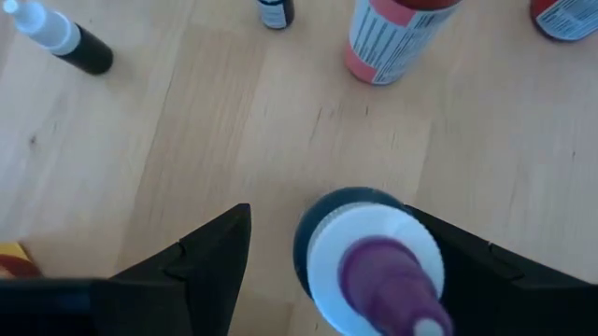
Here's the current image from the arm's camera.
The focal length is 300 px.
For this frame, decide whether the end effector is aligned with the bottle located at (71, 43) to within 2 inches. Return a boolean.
False
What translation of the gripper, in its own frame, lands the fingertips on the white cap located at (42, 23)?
Left: 4.7 inches, then up: 2.7 inches, then forward: 1.8 inches.
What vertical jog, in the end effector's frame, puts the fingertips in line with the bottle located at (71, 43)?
Up: 2.4 inches.
